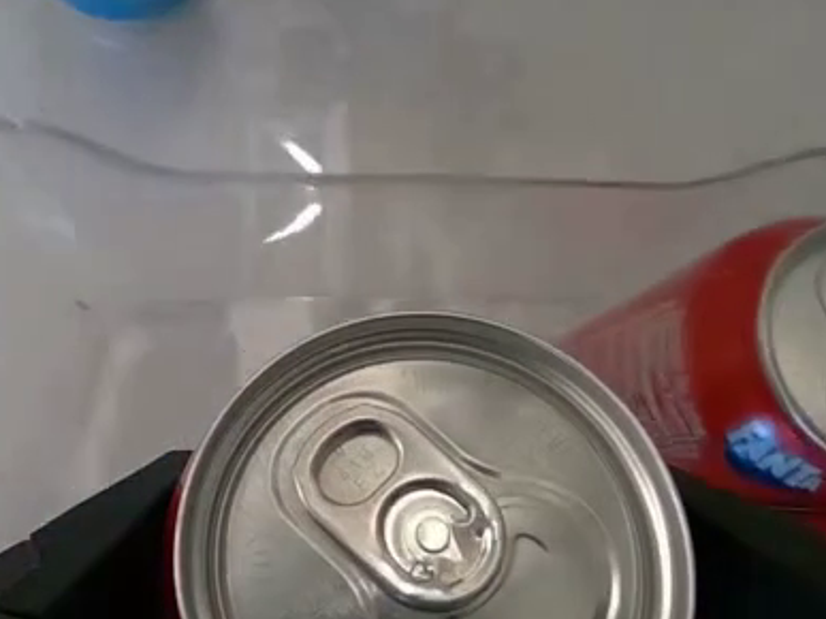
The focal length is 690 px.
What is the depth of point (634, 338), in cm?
19.0
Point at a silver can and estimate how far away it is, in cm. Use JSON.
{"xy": [436, 560], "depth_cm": 7.6}
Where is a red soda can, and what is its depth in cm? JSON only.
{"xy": [809, 363], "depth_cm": 14.4}
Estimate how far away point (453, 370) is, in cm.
8.7
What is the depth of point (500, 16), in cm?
30.0
